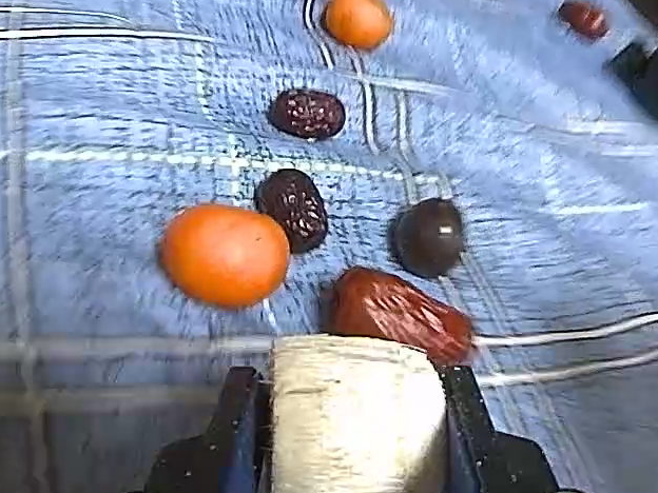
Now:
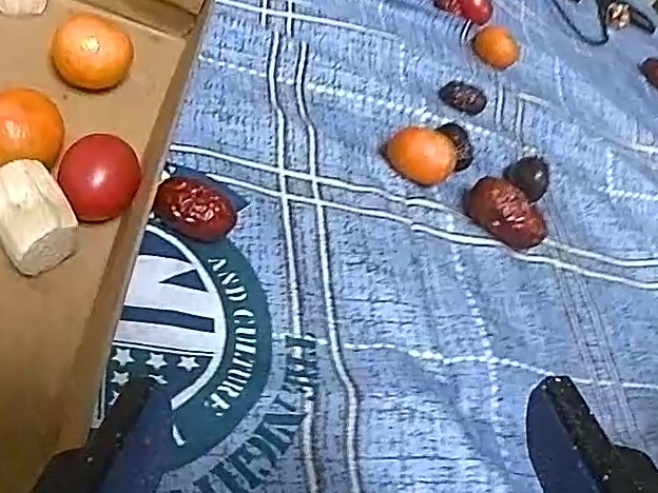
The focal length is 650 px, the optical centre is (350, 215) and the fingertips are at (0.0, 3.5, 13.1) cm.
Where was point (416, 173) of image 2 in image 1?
[220, 292]
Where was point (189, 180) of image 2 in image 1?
out of view
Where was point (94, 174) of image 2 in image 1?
out of view
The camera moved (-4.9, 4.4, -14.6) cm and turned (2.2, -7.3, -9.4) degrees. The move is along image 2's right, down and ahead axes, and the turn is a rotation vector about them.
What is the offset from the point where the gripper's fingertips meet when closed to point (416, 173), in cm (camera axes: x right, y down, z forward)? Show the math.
Match in image 1: (220, 292)
Lens distortion: small
Corrected for the turn = (220, 292) rotated by (-2.2, 7.3, 9.4) degrees = (291, 300)
Parallax in y = 300 - 173 = 127 px
Pixels from centre = 300 - 215 = 85 px
Depth = (focal length * move down - pixels from centre * move ahead) / parallax = (650 * 4.4 - 85 * (-14.6)) / 127 = (2860 - (-1241)) / 127 = 4101 / 127 = 32.3 cm
Right of the camera = (x - centre x) * depth / focal length = (416 - 350) * 32.3 / 650 = 3.3 cm
Down from the camera = (y - centre y) * depth / focal length = (173 - 215) * 32.3 / 650 = -2.1 cm
Offset = (right, down, depth) - fingertips = (3.3, -2.1, 32.3) - (0.0, 3.5, 13.1) = (3.3, -5.6, 19.2) cm
Is that point where the fingertips would close? no
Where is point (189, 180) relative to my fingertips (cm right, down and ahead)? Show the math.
Match in image 1: out of view, so can't triangulate
Depth by eye ≈ 24.2 cm
Right of the camera ≈ -6.2 cm
Down from the camera ≈ -1.3 cm
Offset = (right, down, depth) - fingertips = (-6.2, -1.3, 24.2) - (0.0, 3.5, 13.1) = (-6.2, -4.8, 11.1) cm
Is that point where the fingertips would close? no
